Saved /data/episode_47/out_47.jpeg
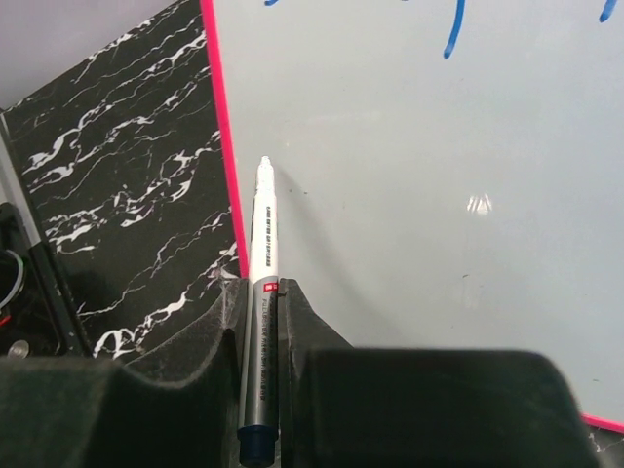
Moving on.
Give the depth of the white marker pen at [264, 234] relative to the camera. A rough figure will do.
15 cm
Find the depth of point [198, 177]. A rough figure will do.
40 cm
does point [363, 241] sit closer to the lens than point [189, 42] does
yes
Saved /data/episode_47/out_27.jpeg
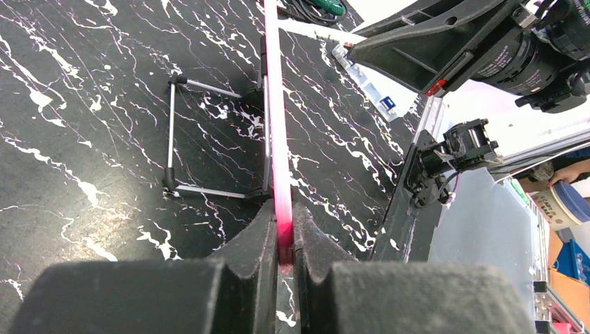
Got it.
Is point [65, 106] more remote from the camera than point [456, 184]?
no
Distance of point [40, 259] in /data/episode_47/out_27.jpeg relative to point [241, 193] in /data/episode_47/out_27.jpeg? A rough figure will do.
21 cm
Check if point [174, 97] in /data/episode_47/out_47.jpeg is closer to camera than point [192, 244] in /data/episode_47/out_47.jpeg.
no
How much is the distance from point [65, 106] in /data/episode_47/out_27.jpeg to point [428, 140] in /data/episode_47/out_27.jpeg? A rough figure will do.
68 cm
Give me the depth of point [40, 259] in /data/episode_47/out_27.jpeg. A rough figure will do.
26 cm
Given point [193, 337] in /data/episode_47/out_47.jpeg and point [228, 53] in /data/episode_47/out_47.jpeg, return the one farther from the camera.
point [228, 53] in /data/episode_47/out_47.jpeg
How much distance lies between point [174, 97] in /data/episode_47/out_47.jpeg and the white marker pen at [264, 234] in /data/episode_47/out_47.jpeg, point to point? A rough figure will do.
37 cm
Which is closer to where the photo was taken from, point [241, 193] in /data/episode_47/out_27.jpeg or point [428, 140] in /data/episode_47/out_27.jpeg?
point [241, 193] in /data/episode_47/out_27.jpeg
